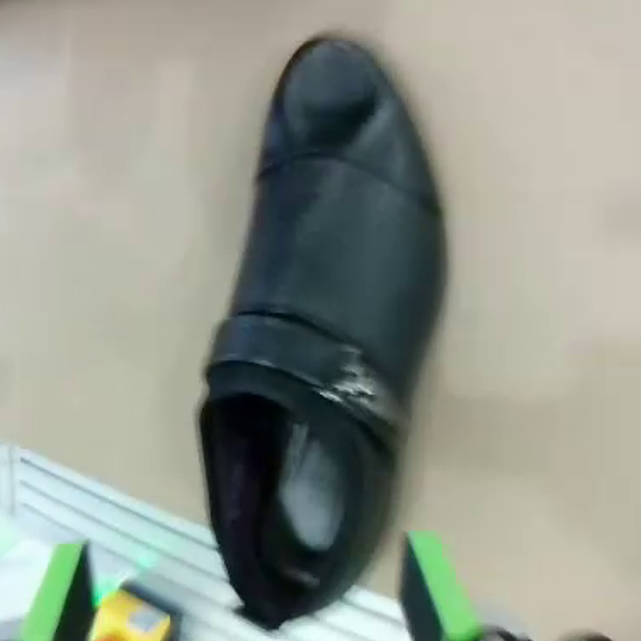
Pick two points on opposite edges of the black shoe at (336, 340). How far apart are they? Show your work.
Physical size ≈ 8.7 cm
Opposite edges: (229, 315), (420, 361)
Size in pixels = √((420 − 229)² + (361 − 315)²) = 196 px
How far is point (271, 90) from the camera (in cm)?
30.7
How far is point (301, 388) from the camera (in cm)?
23.6
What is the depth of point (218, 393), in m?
0.248
